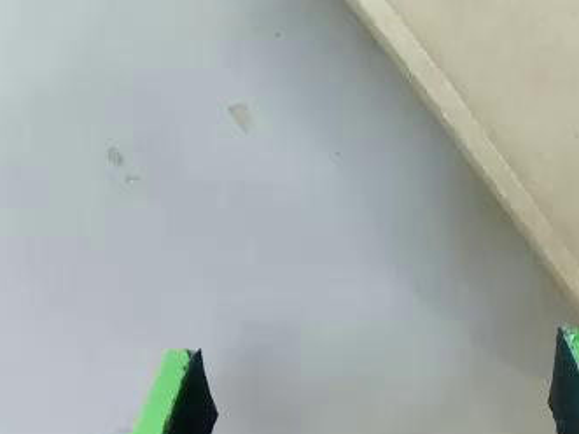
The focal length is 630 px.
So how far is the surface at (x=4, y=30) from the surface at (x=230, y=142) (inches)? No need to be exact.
6in
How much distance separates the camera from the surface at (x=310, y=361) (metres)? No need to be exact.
0.24m
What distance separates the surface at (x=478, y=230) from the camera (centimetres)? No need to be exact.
23cm
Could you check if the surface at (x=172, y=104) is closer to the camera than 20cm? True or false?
false
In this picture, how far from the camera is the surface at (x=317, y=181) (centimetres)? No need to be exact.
25cm
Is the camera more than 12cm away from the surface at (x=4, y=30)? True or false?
true
